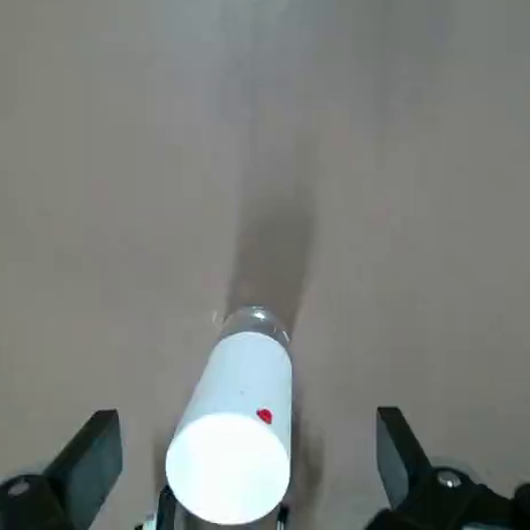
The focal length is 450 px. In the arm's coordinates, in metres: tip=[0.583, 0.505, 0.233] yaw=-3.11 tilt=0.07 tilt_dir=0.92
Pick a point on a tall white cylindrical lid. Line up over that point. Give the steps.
Tall white cylindrical lid: pixel (227, 461)
Where the gripper would land: (280, 274)
Offset right in the image ~ -0.018 m
Offset up in the image ~ -0.049 m
Image right, in the arm's axes = (cos(yaw), sin(yaw)) = (cos(-3.11), sin(-3.11)) = (-1.000, -0.032)
Image up, in the arm's axes = (-sin(yaw), cos(yaw)) = (0.032, -1.000)
Move = offset right * image right + offset up * image up = -0.018 * (-1.000, -0.032) + (-0.049) * (0.032, -1.000) = (0.016, 0.050) m
New position = tip + move = (0.583, 0.505) + (0.016, 0.050) = (0.599, 0.555) m
Distance to move = sqrt(0.016**2 + 0.050**2) = 0.052 m
Already lined up (within 0.02 m)? 0.052 >= 0.02, so no
